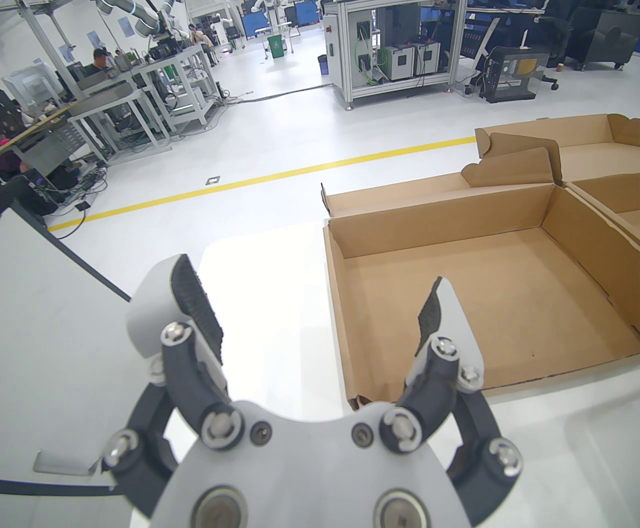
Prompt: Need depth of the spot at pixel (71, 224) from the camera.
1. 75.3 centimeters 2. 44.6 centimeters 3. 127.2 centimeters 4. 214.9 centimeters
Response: 4

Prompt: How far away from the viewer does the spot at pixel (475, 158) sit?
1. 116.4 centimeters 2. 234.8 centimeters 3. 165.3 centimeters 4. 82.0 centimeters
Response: 3

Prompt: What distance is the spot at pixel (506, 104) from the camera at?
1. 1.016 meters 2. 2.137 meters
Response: 2

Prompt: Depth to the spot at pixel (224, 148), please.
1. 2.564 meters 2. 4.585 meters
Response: 1

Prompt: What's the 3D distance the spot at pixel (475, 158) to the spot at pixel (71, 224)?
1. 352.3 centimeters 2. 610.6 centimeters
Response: 1

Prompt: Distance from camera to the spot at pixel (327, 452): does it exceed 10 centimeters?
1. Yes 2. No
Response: 2

